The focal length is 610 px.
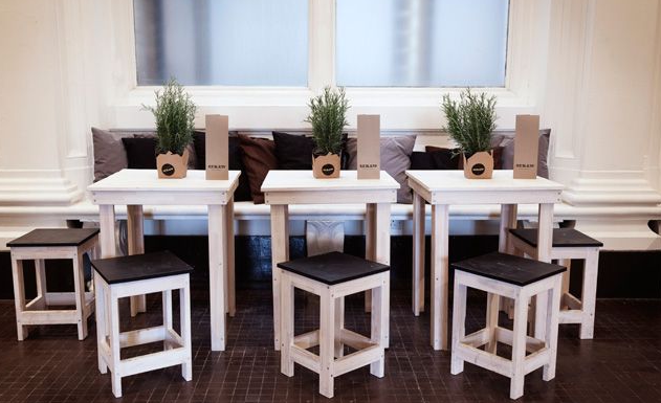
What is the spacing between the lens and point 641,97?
3.82 metres

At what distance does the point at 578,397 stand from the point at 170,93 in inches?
98.7

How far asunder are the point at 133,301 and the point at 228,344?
0.71 metres

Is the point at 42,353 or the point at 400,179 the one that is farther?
the point at 400,179

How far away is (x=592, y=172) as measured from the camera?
3895 millimetres

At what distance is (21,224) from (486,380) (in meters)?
2.91

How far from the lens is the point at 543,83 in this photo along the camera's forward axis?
4309 millimetres

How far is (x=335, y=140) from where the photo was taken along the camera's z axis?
3.14 m

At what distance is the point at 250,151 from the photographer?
4108 mm

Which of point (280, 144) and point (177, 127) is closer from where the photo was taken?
point (177, 127)

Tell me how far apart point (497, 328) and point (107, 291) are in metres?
1.82

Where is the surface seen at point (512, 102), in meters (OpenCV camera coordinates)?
(1.34, -0.73, 4.49)

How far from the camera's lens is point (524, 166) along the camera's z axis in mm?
3195

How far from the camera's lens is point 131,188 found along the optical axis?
288 cm

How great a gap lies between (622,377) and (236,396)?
5.72 ft

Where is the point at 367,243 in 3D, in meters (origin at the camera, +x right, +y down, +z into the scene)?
(0.22, 0.25, 3.59)

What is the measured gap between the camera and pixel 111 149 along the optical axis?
401 centimetres

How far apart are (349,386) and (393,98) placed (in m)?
2.49

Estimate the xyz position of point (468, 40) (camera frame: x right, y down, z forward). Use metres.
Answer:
(1.05, -1.22, 4.60)

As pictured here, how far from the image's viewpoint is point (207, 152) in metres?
3.08

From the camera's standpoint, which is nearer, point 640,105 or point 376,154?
point 376,154
